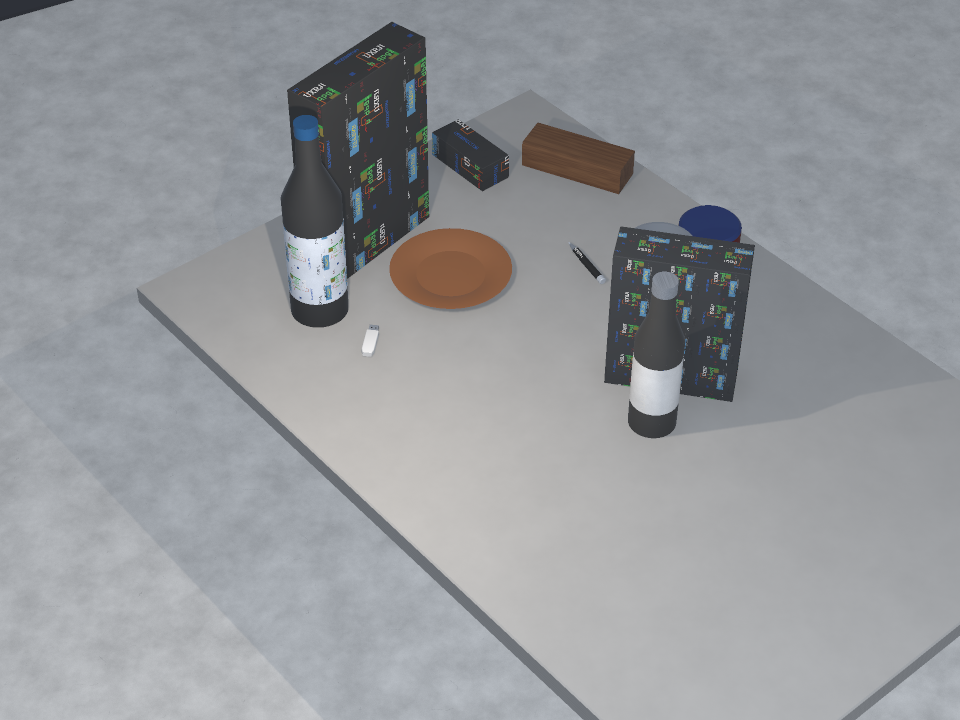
1. How far apart are the plate near 450,268 and the plug near 370,340 in real space, point to point in m?
~0.18 m
2. Distance, the bottle near 314,234 to the block near 578,158 in m?
~0.47 m
3. How far is the point at 880,623 located from the point at 305,194 in m?
~0.85 m
4. How far is it from the point at 351,154 over to the point at 139,417 in m?
~0.96 m
5. If I'm looking through this camera, how far away is the plate near 450,268 in m?
~2.48 m
